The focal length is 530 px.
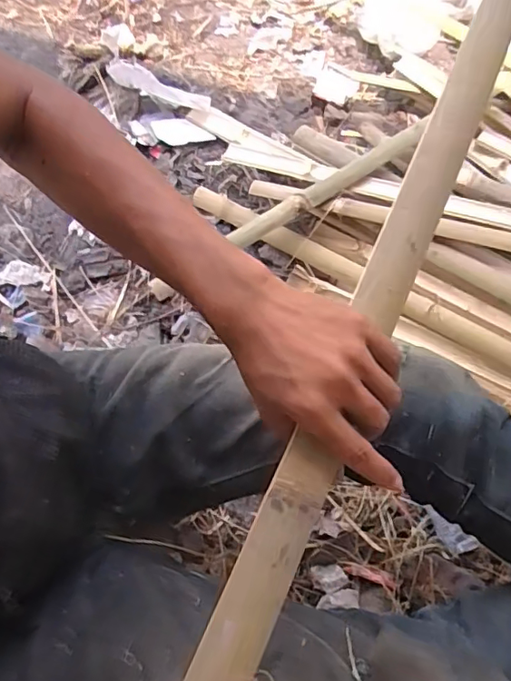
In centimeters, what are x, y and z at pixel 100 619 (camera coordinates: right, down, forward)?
(-12.2, 22.1, 41.9)

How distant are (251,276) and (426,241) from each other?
0.132 metres

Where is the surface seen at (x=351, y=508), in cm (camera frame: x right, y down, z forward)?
(13.2, 23.0, 72.3)

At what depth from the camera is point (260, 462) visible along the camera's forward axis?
50.7cm

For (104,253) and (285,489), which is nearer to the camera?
(285,489)

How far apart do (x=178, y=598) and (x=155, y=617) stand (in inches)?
1.25

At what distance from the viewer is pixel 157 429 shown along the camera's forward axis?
489mm

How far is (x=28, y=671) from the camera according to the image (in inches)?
15.31

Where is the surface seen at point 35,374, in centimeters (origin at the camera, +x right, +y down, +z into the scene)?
(-19.1, 3.0, 47.0)

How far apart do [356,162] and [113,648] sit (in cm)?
74.0

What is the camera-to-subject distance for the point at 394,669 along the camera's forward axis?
422 mm

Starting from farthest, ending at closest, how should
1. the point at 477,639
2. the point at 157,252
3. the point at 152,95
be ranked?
the point at 152,95 → the point at 477,639 → the point at 157,252

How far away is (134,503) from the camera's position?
0.491 m

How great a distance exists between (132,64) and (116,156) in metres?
0.724

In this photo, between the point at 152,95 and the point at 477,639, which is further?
the point at 152,95

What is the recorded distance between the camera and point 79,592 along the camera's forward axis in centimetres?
43.4

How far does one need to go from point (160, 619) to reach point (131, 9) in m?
1.106

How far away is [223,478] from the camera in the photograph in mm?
506

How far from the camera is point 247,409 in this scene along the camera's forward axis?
50.4 centimetres

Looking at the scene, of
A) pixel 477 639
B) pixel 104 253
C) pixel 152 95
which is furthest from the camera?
pixel 152 95

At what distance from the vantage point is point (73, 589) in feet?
1.426

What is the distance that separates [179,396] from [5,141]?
9.97 inches

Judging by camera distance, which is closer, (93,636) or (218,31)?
(93,636)
